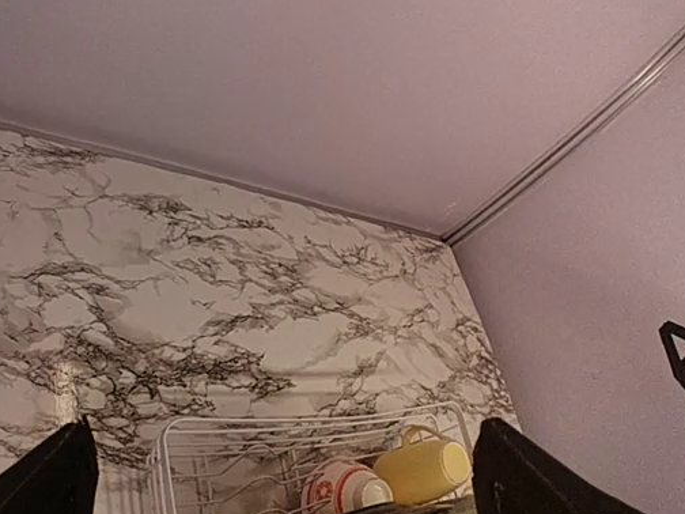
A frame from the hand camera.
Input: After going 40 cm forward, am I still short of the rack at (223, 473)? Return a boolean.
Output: false
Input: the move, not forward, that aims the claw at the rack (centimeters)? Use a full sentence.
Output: Getting the TCP in line with the rack takes 6.1 cm left and 34.2 cm down.
